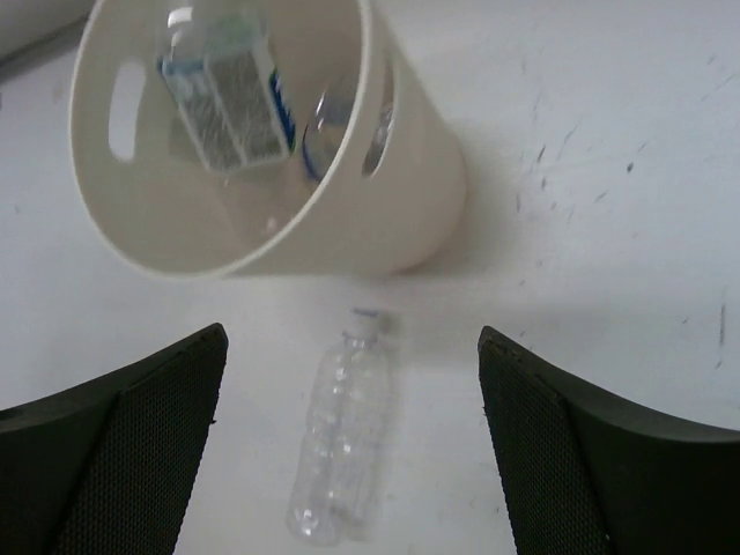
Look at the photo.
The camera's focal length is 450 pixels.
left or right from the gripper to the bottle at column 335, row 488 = Left
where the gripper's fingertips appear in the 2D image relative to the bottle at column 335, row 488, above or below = Above
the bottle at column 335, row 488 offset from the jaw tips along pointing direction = 1.8 in
